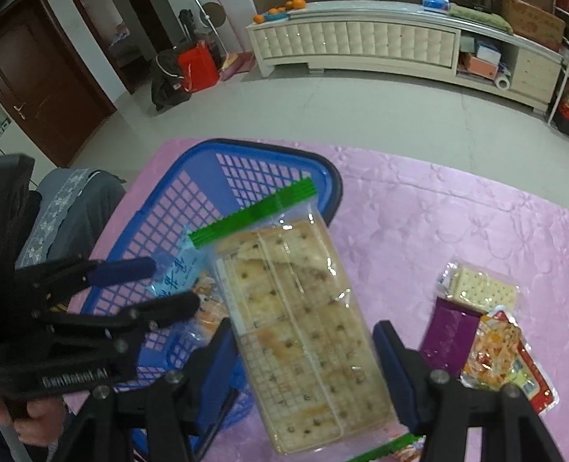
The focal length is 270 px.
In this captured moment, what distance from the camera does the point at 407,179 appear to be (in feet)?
1.028

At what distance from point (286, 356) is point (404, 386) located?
0.174ft

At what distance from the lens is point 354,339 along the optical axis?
0.107 metres

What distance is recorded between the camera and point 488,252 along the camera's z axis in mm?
237

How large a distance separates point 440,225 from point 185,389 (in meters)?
0.298

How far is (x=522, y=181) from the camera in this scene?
27.56 inches

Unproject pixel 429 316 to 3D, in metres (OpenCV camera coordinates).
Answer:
(0.143, 0.082, 0.227)

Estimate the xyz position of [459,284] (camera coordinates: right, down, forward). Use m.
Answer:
(0.176, 0.051, 0.224)

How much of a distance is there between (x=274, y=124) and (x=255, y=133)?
0.323ft

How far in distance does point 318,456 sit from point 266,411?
3.0 centimetres

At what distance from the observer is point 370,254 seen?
0.910ft

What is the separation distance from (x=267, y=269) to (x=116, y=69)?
3.156 meters

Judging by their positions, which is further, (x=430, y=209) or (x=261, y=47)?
(x=261, y=47)

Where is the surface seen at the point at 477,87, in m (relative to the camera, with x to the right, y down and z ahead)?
(0.955, -0.774, 0.949)

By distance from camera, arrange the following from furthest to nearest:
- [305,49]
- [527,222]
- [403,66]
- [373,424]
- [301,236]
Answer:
[305,49], [403,66], [527,222], [301,236], [373,424]

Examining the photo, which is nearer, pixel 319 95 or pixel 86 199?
pixel 86 199

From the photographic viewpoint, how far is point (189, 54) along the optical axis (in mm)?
1379

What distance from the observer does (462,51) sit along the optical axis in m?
0.870

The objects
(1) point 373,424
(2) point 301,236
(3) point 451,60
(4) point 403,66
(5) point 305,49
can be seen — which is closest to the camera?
(1) point 373,424

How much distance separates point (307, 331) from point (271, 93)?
1.451 meters

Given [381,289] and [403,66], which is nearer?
[381,289]

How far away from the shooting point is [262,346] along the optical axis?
0.109 meters

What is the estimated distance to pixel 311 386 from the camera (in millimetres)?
98
